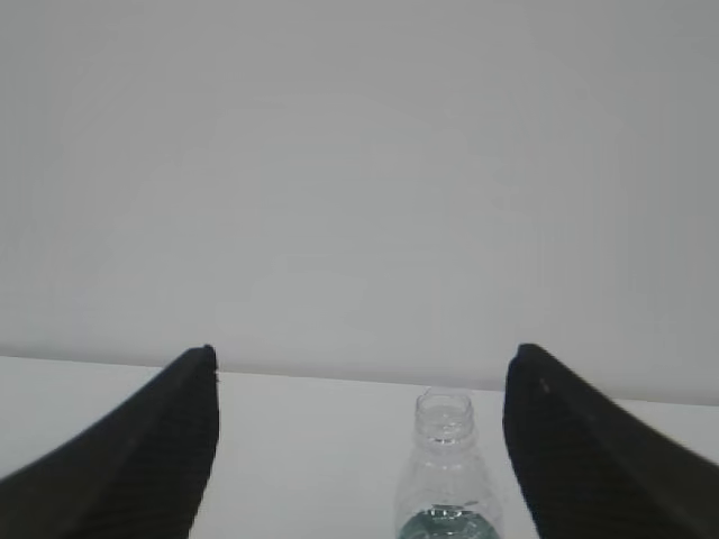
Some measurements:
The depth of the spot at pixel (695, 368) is five hundred forty-three millimetres.
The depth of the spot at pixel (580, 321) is five hundred fifty-two millimetres.
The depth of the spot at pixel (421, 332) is five hundred ninety-six millimetres.
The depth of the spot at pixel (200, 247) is six hundred thirteen millimetres.
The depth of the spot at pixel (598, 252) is five hundred twenty-one millimetres.
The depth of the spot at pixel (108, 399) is six hundred twenty-three millimetres.
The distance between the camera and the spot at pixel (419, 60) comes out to four hundred eighty-five millimetres.
